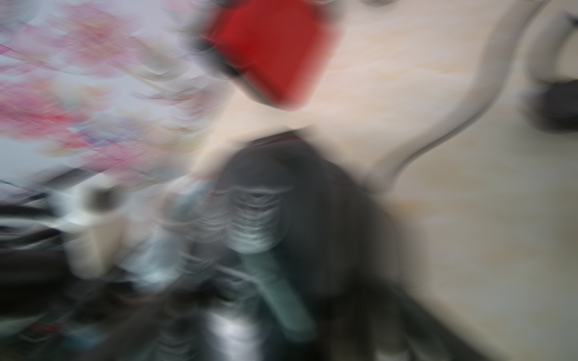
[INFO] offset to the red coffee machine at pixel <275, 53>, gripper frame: 16 mm left / 105 mm up / 363 mm forward
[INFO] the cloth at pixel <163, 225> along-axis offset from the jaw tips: 49 mm
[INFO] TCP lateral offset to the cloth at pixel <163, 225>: 85 mm left
